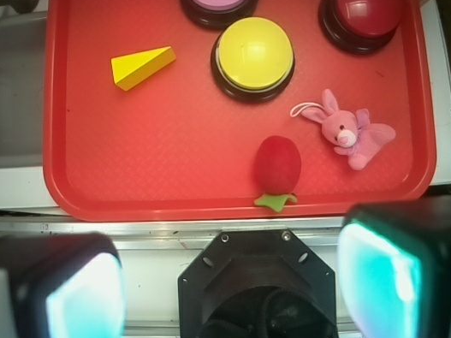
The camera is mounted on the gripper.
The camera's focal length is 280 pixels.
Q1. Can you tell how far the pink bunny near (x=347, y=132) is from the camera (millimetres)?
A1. 262 millimetres

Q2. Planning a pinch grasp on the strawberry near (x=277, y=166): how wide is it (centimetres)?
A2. 4.2 centimetres

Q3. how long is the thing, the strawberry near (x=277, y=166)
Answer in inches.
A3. 2.8 inches

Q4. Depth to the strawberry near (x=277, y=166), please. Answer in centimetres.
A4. 25.7 centimetres

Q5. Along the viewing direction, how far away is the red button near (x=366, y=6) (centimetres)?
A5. 27.5 centimetres

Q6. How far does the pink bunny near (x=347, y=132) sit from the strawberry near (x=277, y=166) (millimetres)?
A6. 74 millimetres

